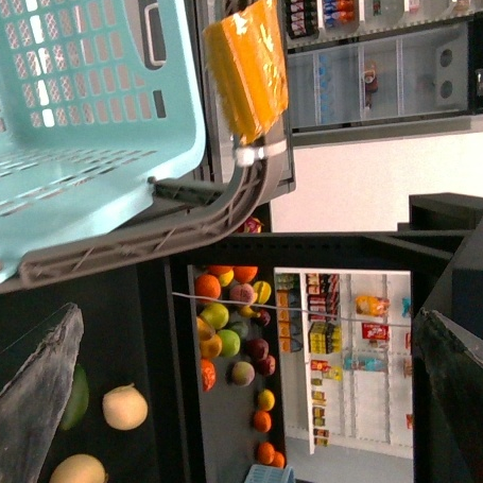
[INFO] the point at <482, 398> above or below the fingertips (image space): below
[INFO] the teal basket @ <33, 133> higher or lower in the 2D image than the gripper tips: higher
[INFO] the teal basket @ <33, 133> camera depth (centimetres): 40.5
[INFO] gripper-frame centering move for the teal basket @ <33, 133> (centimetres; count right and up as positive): -18.0, -5.1
